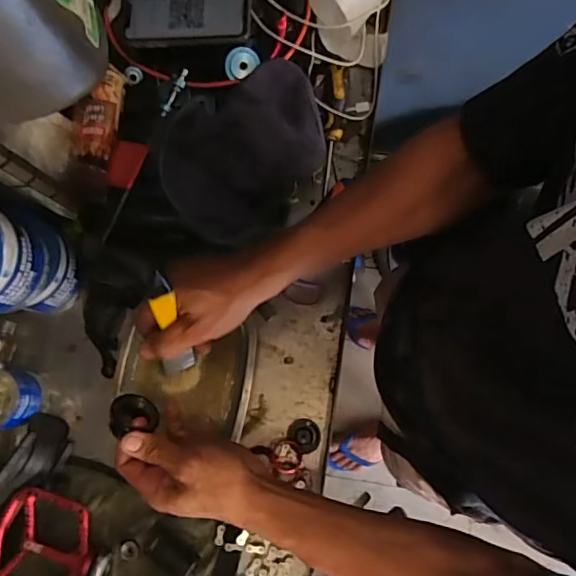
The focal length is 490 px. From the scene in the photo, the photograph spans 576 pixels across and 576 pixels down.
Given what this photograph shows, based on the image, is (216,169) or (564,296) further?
(216,169)

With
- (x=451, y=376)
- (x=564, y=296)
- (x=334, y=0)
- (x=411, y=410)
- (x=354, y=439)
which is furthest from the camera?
(x=354, y=439)

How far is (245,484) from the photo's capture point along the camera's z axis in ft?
1.371

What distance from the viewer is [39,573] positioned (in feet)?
1.802

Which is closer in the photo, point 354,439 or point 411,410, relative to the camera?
point 411,410

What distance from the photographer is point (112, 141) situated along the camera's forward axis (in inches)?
22.17

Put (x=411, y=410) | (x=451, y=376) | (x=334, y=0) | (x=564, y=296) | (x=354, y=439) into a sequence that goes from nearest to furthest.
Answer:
(x=564, y=296), (x=451, y=376), (x=411, y=410), (x=334, y=0), (x=354, y=439)

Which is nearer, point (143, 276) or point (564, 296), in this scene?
point (564, 296)

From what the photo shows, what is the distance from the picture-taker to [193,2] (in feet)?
1.926

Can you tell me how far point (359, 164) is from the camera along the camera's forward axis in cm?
63.4

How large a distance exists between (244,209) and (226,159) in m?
0.056

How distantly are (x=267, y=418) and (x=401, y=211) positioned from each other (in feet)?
0.966

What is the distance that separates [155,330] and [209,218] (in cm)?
16.0

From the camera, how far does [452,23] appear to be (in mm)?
763

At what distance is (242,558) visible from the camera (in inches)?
21.33

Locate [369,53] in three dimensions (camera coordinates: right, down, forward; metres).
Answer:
(0.113, -0.322, 0.679)

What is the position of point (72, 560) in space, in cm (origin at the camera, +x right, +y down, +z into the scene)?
(-22.9, 29.1, 52.8)

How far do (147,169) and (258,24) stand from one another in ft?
0.741

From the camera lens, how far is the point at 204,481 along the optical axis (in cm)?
40.6

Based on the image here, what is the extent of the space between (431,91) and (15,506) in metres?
0.908

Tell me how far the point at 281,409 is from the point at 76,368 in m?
0.254

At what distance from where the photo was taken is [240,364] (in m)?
0.577

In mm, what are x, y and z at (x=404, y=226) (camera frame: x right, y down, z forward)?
(101, -53, 430)
